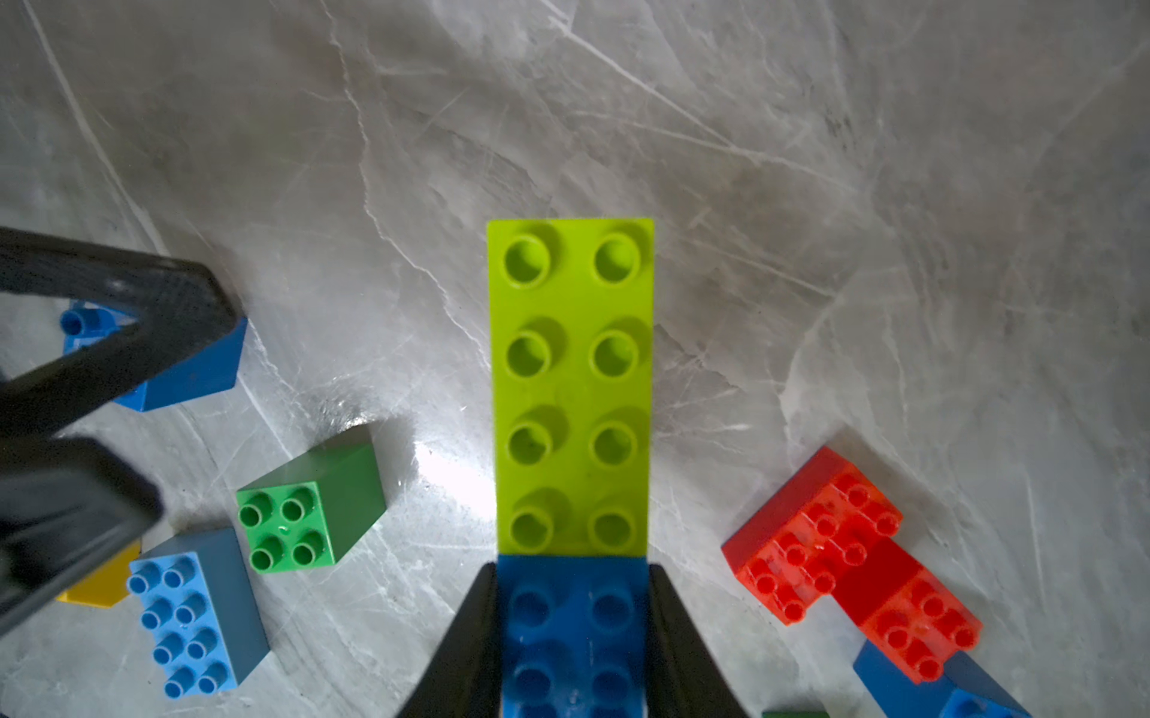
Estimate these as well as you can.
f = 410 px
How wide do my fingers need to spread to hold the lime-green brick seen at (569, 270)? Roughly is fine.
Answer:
It measures about 3 cm.
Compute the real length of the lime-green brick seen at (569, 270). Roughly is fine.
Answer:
About 6 cm.
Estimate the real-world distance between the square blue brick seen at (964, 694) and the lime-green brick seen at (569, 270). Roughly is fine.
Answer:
About 21 cm, straight-line.
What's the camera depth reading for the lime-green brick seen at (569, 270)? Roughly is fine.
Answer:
Somewhere near 8 cm.
